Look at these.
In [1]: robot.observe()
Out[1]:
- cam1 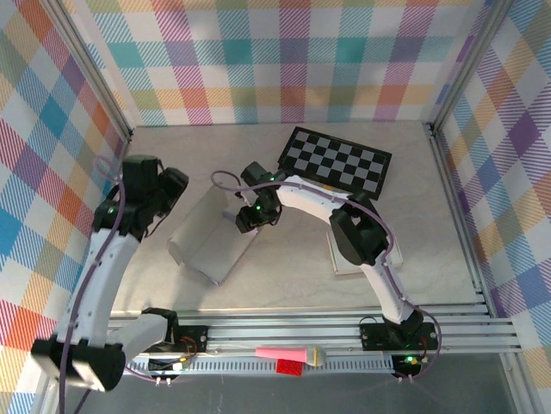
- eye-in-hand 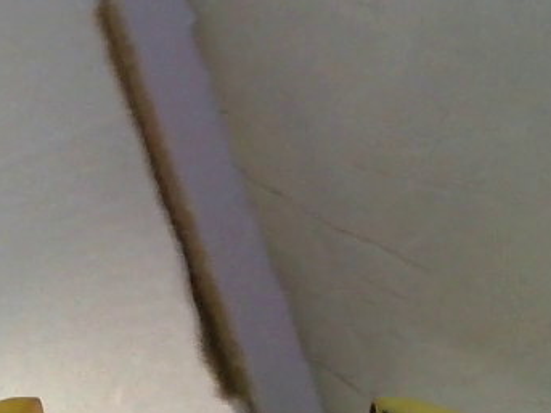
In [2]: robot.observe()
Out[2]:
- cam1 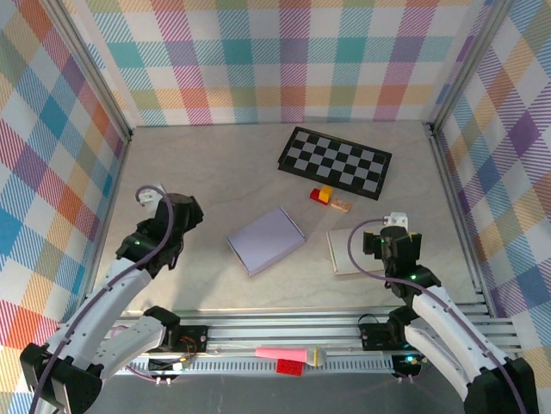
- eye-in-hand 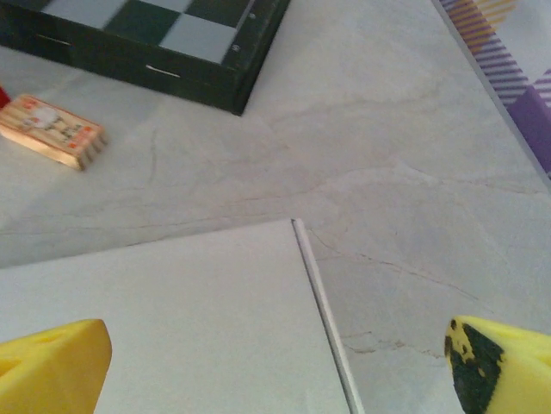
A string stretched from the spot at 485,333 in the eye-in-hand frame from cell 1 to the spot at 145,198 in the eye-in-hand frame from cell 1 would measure 6.5cm.
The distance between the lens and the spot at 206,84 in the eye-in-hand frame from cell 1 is 11.2cm.
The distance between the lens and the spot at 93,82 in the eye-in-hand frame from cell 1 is 11.9cm.
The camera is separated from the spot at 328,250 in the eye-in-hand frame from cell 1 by 11.3cm.
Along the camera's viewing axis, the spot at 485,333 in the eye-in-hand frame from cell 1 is 10.9cm out.
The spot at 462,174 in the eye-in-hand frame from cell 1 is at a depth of 10.4cm.
